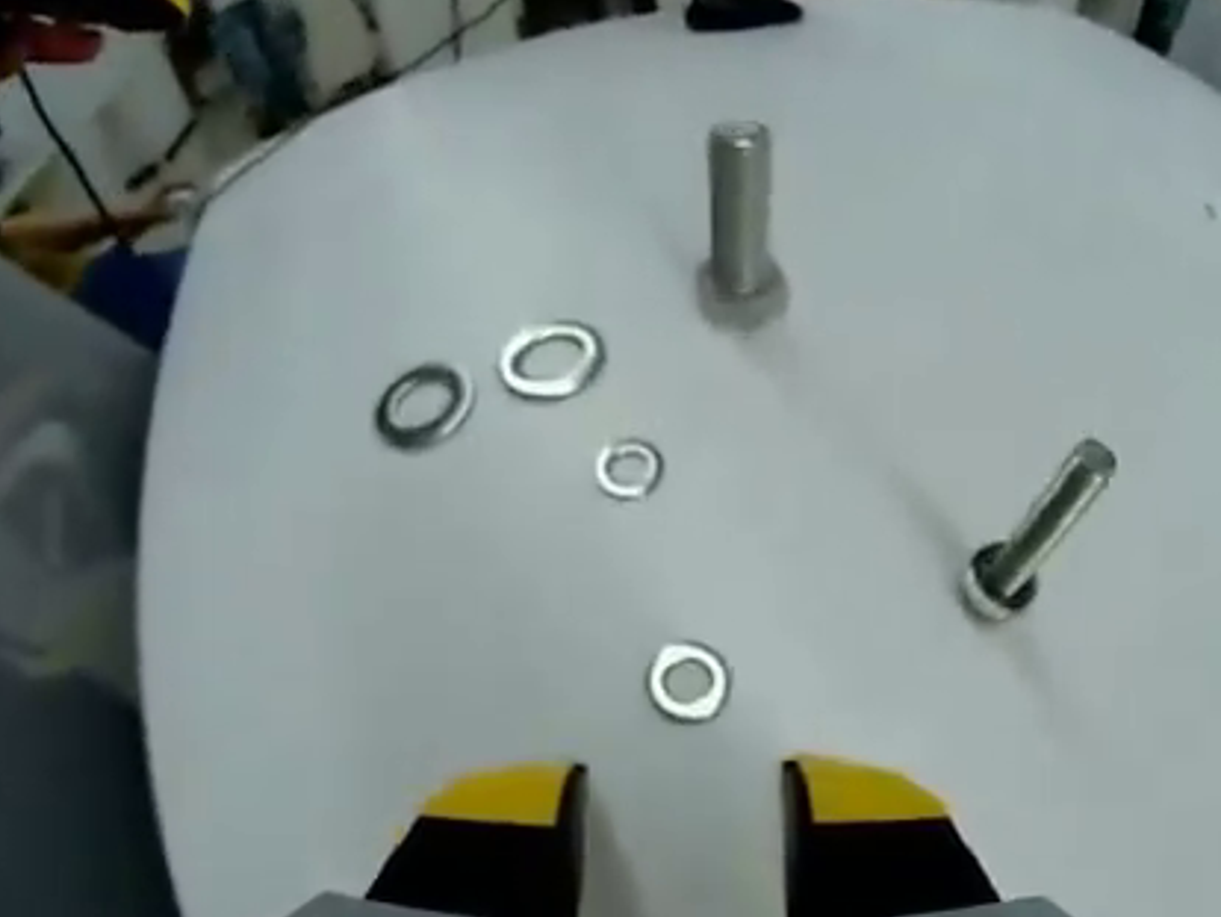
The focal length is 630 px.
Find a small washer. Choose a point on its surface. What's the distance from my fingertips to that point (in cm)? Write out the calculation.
Where the fingertips would meet: pixel (678, 771), depth: about 12.5 cm
Small washer: pixel (688, 682), depth: about 13.6 cm
Ahead = object depth - fingertip depth = 13.6 - 12.5 = 1.1 cm
Right of the fingertips: about 0.2 cm
Down from the fingertips: about -1.7 cm
Straight-line distance = sqrt(ahead^2 + right^2 + down^2) = sqrt(1.1^2 + 0.2^2 + (-1.7)^2) = 2.0 cm
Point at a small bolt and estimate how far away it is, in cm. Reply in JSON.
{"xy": [1042, 526], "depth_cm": 11.0}
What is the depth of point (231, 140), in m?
2.547
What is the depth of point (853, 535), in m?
0.153
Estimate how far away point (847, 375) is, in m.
0.183
